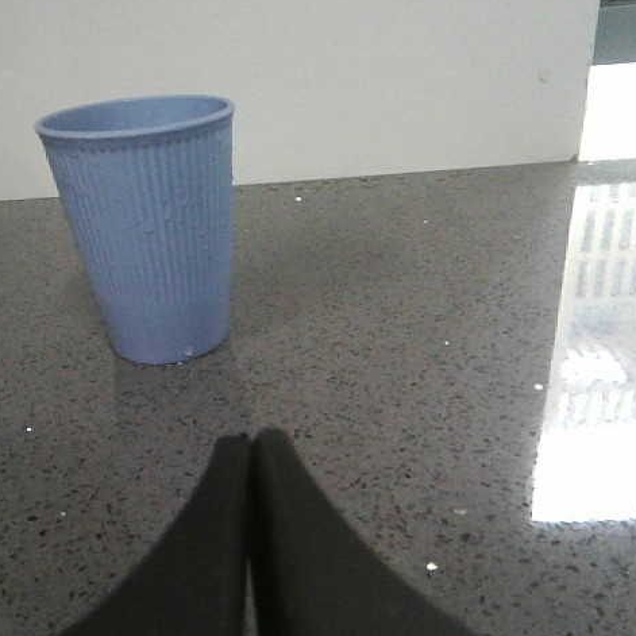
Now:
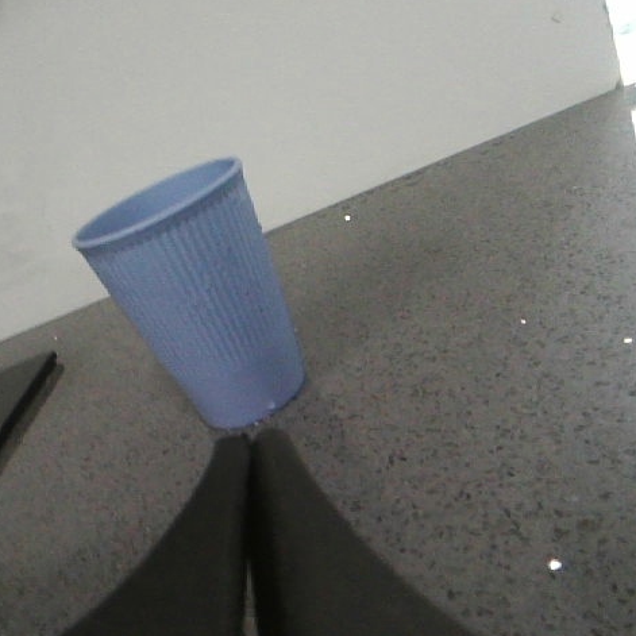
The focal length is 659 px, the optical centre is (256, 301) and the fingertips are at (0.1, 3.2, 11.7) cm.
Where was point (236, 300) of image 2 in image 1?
[190, 240]
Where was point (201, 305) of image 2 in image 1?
[154, 234]
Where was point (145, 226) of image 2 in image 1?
[124, 135]
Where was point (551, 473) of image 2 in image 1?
[445, 484]
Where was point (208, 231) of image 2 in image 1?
[185, 163]
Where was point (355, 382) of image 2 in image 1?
[276, 354]
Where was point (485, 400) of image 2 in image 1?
[397, 403]
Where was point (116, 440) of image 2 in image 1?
[13, 342]
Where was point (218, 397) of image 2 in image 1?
[138, 329]
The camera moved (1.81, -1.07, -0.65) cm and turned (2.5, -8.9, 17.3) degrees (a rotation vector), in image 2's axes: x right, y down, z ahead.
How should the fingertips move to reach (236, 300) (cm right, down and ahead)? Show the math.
Same point in image 1: (190, 240)
Lens distortion: small
Corrected for the turn = (190, 240) rotated by (-2.5, 8.9, -17.3) degrees = (280, 276)
Shift in x = 280 - 236 = 44 px
Pixels from centre = 280 - 256 = 24 px
Depth = (focal length * move right - pixels from centre * move ahead) / shift = (659 * 1.81 - 24 * (-0.65)) / 44 = (1192.79 - (-15.6)) / 44 = 1208.39 / 44 = 27.5 cm
Right of the camera = (x - centre x) * depth / focal length = (236 - 256) * 27.5 / 659 = -0.8 cm
Down from the camera = (y - centre y) * depth / focal length = (300 - 301) * 27.5 / 659 = 0.0 cm
Offset = (right, down, depth) - fingertips = (-0.8, 0.0, 27.5) - (0.1, 3.2, 11.7) = (-0.9, -3.2, 15.8) cm
If I closed now, would that point be between the fingertips? no
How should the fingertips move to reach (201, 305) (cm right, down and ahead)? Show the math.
Same point in image 1: (154, 234)
Lens distortion: small
Corrected for the turn = (154, 234) rotated by (-2.5, 8.9, -17.3) degrees = (245, 281)
Shift in x = 245 - 201 = 44 px
Pixels from centre = 245 - 256 = -11 px
Depth = (focal length * move right - pixels from centre * move ahead) / shift = (659 * 1.81 - (-11) * (-0.65)) / 44 = (1192.79 - 7.15) / 44 = 1185.64 / 44 = 26.9 cm
Right of the camera = (x - centre x) * depth / focal length = (201 - 256) * 26.9 / 659 = -2.2 cm
Down from the camera = (y - centre y) * depth / focal length = (305 - 301) * 26.9 / 659 = 0.2 cm
Offset = (right, down, depth) - fingertips = (-2.2, 0.2, 26.9) - (0.1, 3.2, 11.7) = (-2.3, -3.0, 15.2) cm
If I closed now, would that point be between the fingertips? no
